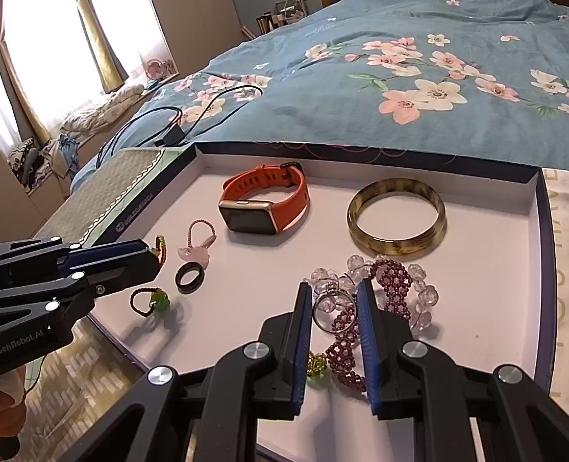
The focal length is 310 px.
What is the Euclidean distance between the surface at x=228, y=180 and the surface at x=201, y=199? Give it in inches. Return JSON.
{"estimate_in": 1.6}
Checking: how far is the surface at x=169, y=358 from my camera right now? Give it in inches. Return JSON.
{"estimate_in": 6.7}
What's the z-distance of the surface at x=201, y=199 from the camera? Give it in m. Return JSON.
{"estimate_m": 0.274}
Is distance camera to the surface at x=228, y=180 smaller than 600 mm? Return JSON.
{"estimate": true}
